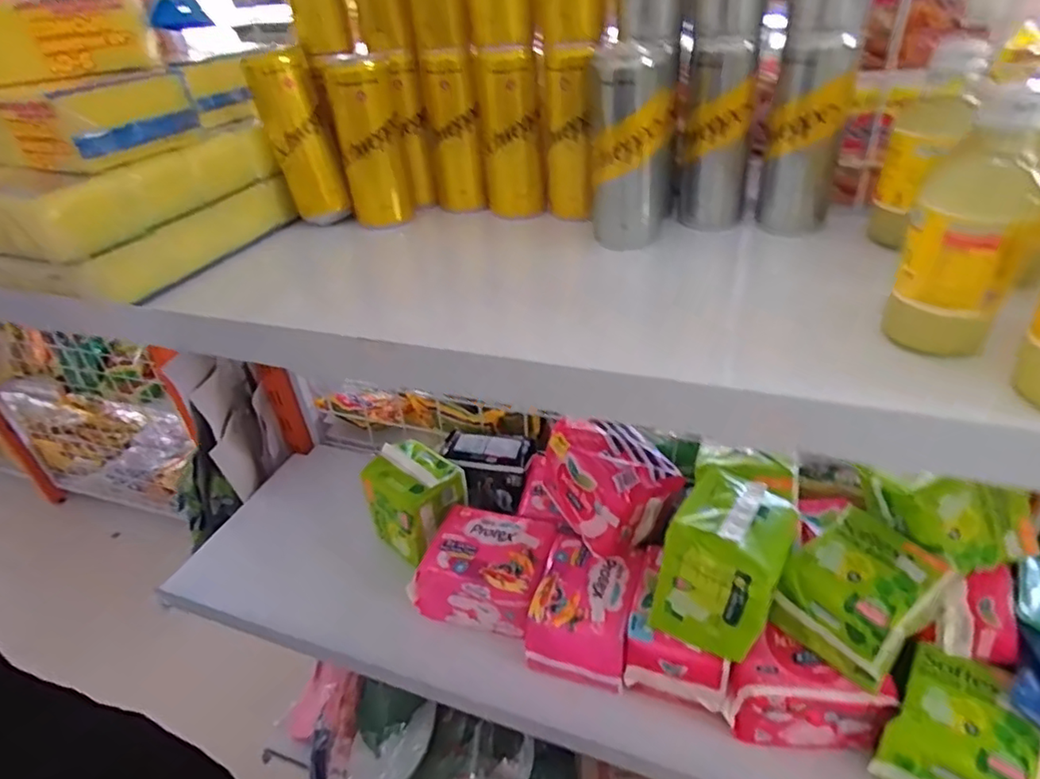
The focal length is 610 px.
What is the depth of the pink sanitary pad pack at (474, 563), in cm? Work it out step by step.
Edges: (499, 514), (459, 625)
True span ≈ 12.8 cm
Apparent span = √((499 - 459)² + (625 - 514)²) = 118 px
Depth = focal length × true span / apparent span = 610 × 12.8 / 118 = 66.2 cm
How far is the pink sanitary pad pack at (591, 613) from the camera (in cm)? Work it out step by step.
Edges: (577, 539), (549, 673)
True span ≈ 13.7 cm
Apparent span = √((577 - 549)² + (673 - 539)²) = 137 px
Depth = focal length × true span / apparent span = 610 × 13.7 / 137 = 61.0 cm
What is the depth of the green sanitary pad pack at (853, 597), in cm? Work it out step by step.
Edges: (795, 546), (916, 634)
True span ≈ 12.4 cm
Apparent span = √((916 - 795)² + (634 - 546)²) = 150 px
Depth = focal length × true span / apparent span = 610 × 12.4 / 150 = 50.4 cm
